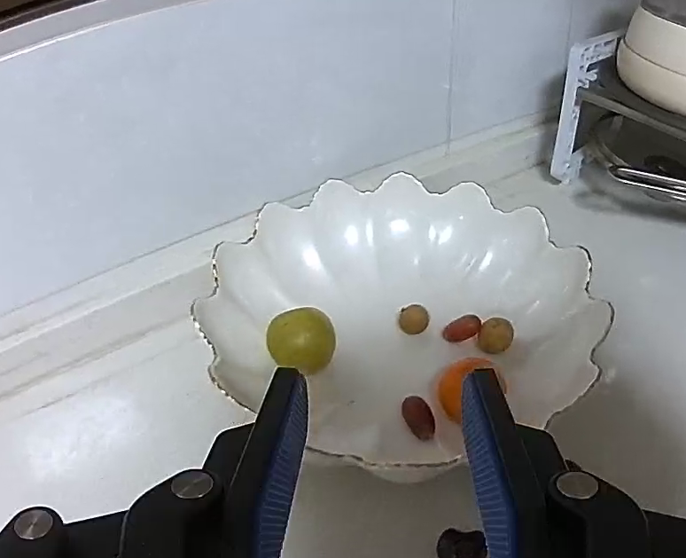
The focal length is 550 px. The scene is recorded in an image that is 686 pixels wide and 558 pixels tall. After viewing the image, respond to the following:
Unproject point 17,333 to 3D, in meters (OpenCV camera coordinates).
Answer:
(-0.263, 0.047, 0.383)

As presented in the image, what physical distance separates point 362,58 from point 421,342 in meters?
0.24

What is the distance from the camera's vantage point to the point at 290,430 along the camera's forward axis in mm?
106

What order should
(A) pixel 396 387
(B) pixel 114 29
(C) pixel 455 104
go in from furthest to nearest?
(C) pixel 455 104 → (A) pixel 396 387 → (B) pixel 114 29

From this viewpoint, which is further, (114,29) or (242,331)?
(242,331)

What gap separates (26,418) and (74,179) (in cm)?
19.3

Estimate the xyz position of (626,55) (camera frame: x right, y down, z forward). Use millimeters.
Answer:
(283, -223, 463)

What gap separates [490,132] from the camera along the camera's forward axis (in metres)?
0.57

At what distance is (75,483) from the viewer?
33.3 centimetres

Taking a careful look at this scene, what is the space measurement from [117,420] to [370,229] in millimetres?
263

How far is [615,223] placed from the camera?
531 millimetres

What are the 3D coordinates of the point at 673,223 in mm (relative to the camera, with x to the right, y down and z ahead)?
(366, -57, 525)

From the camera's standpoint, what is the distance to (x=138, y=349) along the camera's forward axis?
0.43m

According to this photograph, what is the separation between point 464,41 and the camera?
1.567ft

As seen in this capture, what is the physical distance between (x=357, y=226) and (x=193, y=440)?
22.6cm

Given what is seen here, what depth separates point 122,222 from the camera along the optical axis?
39.5cm

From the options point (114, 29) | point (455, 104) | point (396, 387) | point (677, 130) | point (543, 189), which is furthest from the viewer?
point (543, 189)

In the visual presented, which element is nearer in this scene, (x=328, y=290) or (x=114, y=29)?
(x=114, y=29)

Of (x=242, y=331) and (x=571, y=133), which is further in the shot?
(x=571, y=133)

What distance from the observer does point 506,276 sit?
433 millimetres

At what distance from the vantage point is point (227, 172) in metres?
0.42

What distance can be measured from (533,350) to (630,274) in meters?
0.17

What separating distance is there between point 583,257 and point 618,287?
0.11 meters
